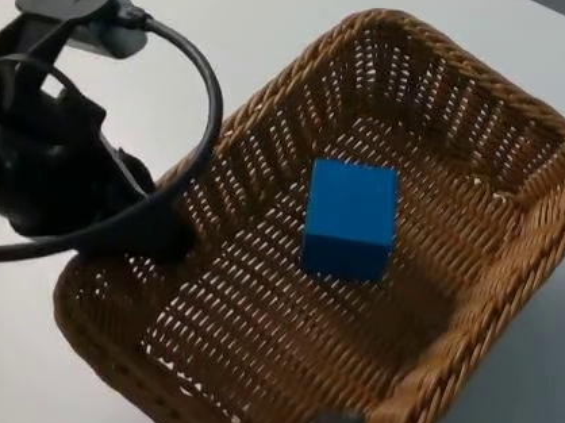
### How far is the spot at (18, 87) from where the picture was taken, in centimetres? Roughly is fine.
36 centimetres

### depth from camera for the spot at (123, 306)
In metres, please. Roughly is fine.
0.46 metres

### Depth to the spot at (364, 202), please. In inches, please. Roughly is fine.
19 inches

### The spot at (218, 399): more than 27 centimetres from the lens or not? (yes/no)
yes

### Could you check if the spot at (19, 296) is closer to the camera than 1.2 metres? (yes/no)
yes

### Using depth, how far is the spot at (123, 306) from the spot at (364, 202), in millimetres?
151 millimetres

